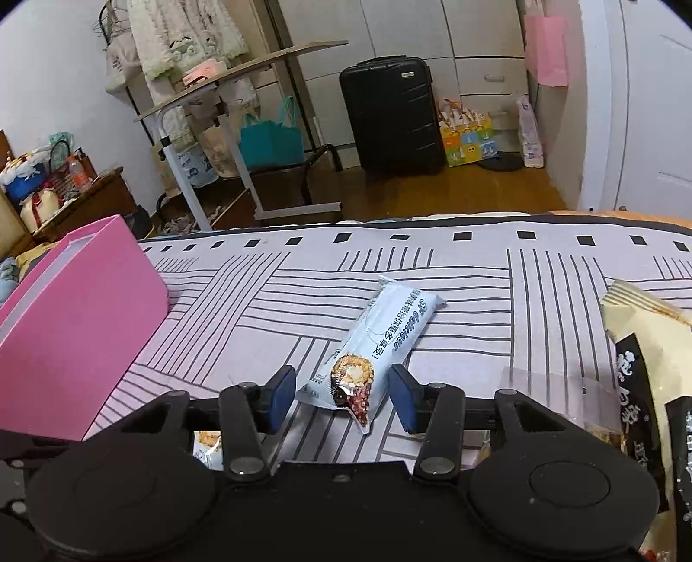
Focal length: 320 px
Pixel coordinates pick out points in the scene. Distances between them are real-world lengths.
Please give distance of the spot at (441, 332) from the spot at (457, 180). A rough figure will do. Approximately 1.3 meters.
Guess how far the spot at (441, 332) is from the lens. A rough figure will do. Approximately 0.2 meters.
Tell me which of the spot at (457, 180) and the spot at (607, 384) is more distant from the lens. The spot at (457, 180).
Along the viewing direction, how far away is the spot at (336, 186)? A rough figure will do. Approximately 1.5 meters.
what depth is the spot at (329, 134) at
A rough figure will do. Approximately 1.5 meters.
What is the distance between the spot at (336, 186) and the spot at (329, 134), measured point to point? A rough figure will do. Approximately 0.3 meters.
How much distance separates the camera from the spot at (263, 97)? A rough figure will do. Approximately 1.4 meters.
